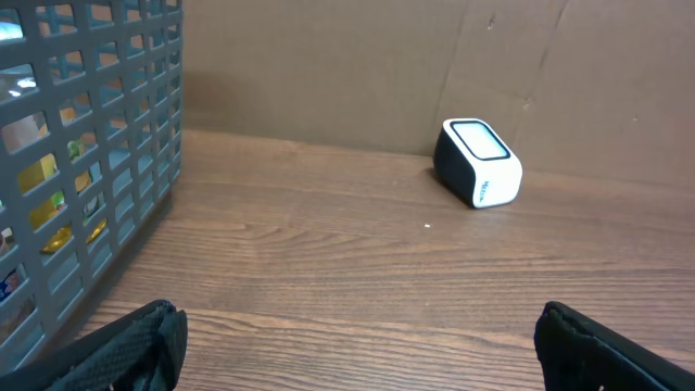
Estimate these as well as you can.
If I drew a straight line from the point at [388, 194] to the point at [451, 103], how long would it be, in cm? 21.4 cm
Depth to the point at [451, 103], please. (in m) 0.592 m
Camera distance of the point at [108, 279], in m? 0.289 m
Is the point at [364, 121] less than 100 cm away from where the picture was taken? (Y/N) Y
